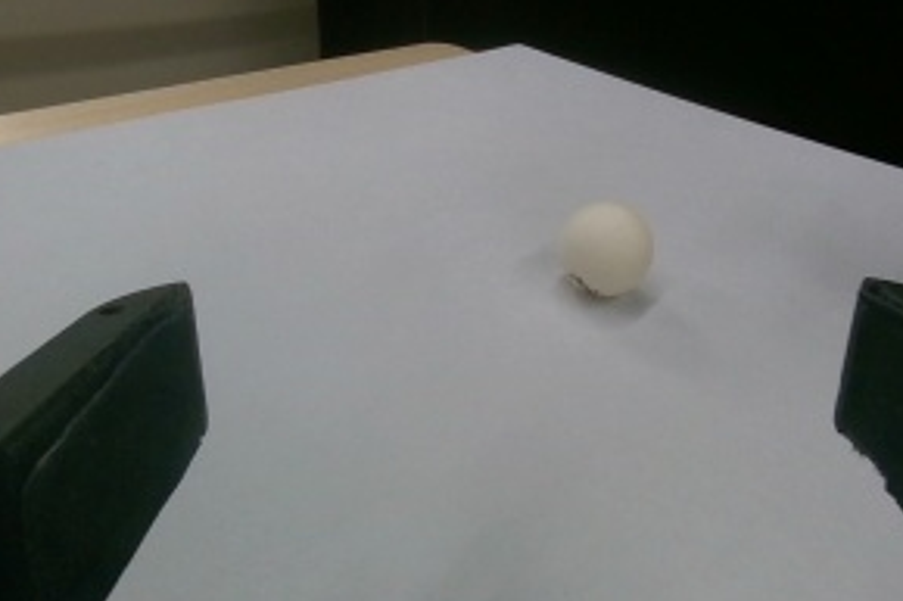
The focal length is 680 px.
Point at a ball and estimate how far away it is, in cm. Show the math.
Position in the image: (608, 247)
Opposite edges: (558, 250), (652, 250)
Apparent span = 652 - 558 = 94 px
Real span: about 3.8 cm
Depth = focal length * real span / apparent span = 680 * 3.8 / 94 = 27.5 cm
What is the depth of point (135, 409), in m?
0.07
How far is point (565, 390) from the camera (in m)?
0.24
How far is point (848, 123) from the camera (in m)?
0.76
